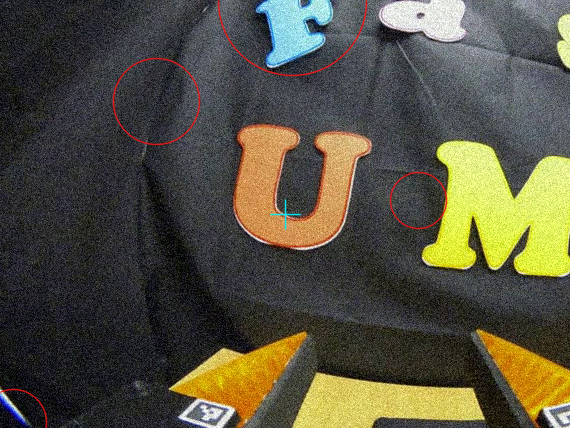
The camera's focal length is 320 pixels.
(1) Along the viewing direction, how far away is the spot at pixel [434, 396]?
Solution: 52.8cm
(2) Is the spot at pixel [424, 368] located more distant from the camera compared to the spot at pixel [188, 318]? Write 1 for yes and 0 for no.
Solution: 0
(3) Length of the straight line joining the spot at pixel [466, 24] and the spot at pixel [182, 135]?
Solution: 78.0cm
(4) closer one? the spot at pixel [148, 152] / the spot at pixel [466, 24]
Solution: the spot at pixel [466, 24]
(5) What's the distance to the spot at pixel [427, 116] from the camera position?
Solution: 58.0cm
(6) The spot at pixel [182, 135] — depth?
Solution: 75.9cm
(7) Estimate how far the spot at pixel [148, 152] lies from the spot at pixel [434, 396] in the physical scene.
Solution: 95.8cm
